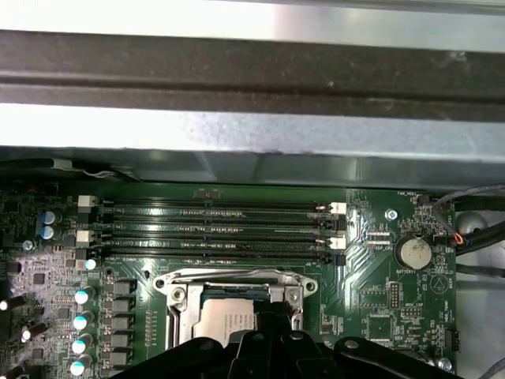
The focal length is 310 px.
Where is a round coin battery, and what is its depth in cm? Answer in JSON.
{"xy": [412, 253], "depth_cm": 19.5}
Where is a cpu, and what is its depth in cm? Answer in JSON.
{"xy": [230, 324], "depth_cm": 18.6}
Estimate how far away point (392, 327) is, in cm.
19.8
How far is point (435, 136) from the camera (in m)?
0.052
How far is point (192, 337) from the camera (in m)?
0.187
